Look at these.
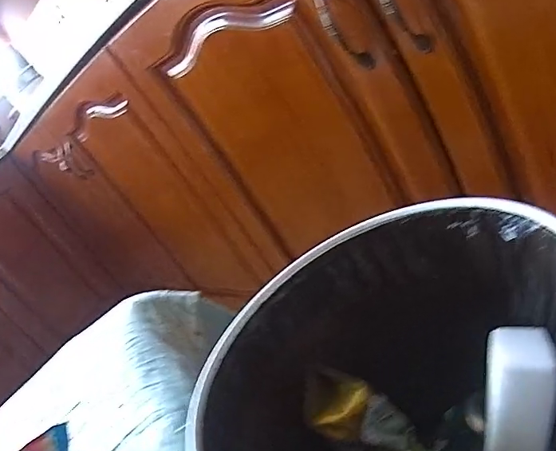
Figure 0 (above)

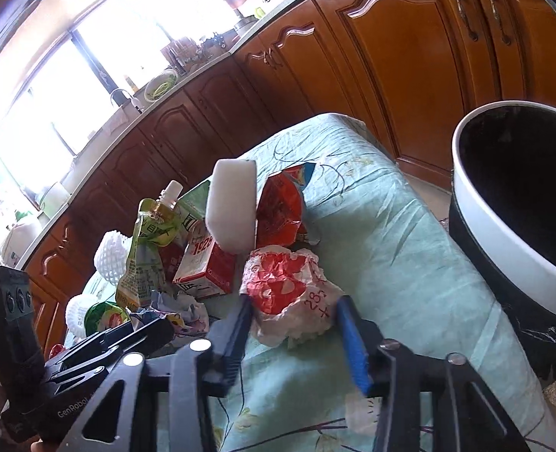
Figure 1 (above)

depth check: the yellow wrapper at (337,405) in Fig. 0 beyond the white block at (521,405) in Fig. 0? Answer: yes
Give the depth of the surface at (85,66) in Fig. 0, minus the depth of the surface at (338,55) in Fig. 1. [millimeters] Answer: 249 millimeters
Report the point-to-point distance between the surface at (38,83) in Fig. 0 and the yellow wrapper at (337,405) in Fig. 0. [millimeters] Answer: approximately 1646 millimeters
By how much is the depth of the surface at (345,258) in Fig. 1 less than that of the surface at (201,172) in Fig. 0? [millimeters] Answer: 707 millimeters
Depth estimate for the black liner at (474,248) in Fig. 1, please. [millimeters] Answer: approximately 103 millimeters
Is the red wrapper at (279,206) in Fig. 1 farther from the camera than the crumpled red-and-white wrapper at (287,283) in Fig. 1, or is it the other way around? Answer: the red wrapper
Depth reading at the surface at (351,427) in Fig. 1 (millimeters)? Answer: approximately 77 millimeters
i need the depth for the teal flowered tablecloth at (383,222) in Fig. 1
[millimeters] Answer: approximately 149 millimeters
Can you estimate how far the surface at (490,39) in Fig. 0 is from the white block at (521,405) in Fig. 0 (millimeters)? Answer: approximately 346 millimeters
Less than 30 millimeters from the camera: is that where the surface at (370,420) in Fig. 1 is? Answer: no
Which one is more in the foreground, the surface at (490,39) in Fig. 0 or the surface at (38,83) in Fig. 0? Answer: the surface at (490,39) in Fig. 0
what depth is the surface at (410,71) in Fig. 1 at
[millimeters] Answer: approximately 417 millimeters
